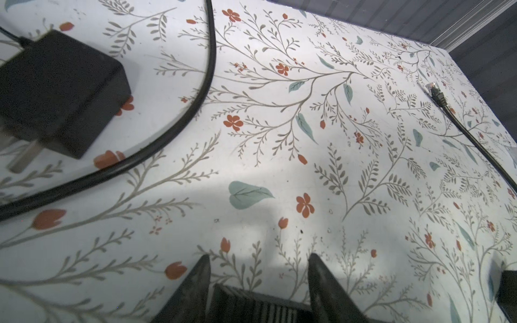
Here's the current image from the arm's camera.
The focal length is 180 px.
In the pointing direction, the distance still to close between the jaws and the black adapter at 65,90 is 3 cm.
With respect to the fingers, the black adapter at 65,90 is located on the left.
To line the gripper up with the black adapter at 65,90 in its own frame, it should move 9 cm left and 8 cm up.
